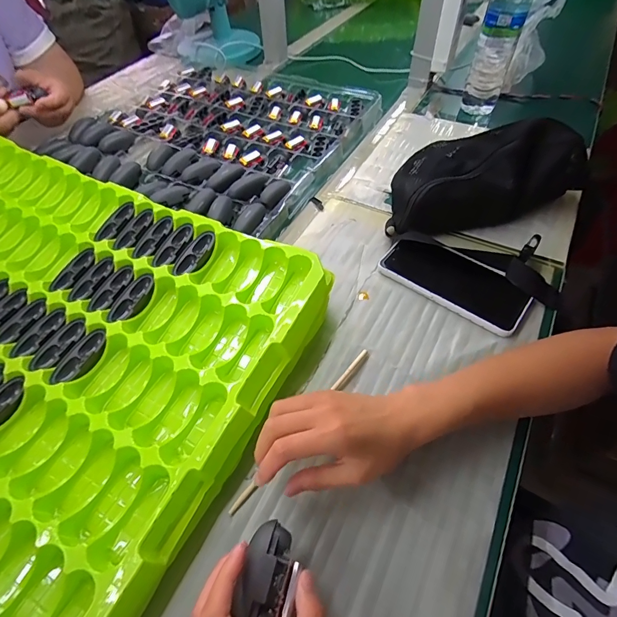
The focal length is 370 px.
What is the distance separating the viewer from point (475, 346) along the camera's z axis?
386 mm

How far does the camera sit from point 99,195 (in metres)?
0.47

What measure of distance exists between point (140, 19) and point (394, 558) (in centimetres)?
234.6

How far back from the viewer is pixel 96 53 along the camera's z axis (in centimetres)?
171.9

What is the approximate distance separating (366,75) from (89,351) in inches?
31.22

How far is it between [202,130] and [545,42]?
147.6cm

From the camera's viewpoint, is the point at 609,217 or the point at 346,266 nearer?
the point at 346,266

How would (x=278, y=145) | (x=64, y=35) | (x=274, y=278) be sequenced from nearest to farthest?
1. (x=274, y=278)
2. (x=278, y=145)
3. (x=64, y=35)

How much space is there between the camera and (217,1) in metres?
0.83

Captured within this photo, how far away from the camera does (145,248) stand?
1.427 feet

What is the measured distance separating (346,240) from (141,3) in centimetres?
207.0

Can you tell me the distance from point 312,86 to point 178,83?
11.03 inches

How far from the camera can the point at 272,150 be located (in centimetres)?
59.9

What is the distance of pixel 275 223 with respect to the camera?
1.658 ft

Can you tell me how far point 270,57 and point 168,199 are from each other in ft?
1.73

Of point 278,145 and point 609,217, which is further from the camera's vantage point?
point 609,217

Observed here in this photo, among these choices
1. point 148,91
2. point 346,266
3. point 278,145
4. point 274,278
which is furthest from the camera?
point 148,91

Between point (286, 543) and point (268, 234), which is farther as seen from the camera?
point (268, 234)

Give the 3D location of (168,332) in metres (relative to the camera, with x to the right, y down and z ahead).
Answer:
(-0.147, 0.025, 0.389)

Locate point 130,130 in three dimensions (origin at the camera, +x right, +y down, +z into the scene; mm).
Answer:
(-304, -304, 635)

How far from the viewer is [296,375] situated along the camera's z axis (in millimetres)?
404

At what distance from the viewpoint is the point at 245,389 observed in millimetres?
317

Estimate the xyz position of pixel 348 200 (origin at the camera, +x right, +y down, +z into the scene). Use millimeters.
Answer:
(58, -159, 543)
